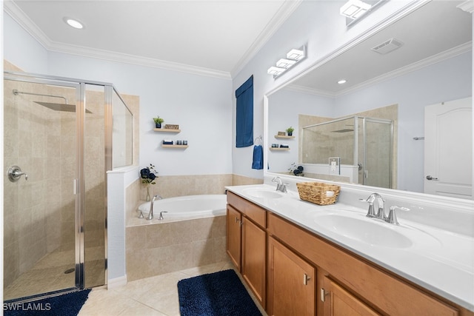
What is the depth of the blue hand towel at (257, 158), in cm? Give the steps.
Opposite edges: (257, 144), (257, 170)
Physical size ≈ 30.0 cm
Apparent size = 170 − 144 = 26 px
Focal length ≈ 200 px
Depth = focal length × physical size / apparent size = 200 × 30.0 / 26 = 230.8 cm
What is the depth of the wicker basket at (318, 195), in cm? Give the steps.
Opposite edges: (296, 187), (339, 193)
Physical size ≈ 29.5 cm
Apparent size = √((339 − 296)² + (193 − 187)²) = 43 px
Depth = focal length × physical size / apparent size = 200 × 29.5 / 43 = 137.2 cm
